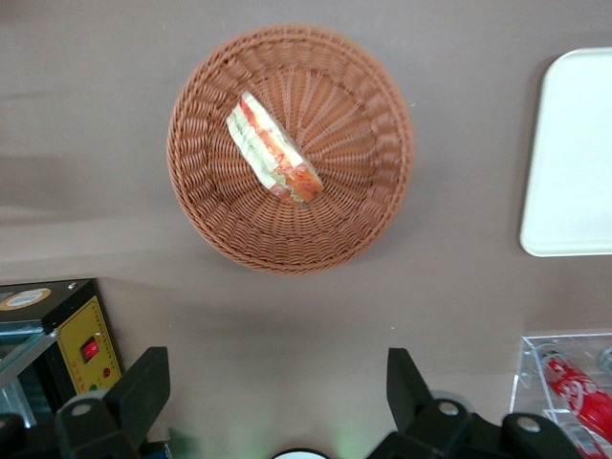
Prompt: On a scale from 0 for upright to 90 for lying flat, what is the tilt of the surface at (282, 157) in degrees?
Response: about 51 degrees

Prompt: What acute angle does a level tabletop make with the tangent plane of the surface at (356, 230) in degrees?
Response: about 56 degrees

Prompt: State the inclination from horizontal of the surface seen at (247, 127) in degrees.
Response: about 48 degrees

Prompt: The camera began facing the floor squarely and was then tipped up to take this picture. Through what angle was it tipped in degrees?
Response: about 18 degrees

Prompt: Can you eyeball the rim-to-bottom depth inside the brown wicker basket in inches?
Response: about 1.8 inches

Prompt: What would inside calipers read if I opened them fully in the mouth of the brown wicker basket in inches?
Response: about 10.8 inches

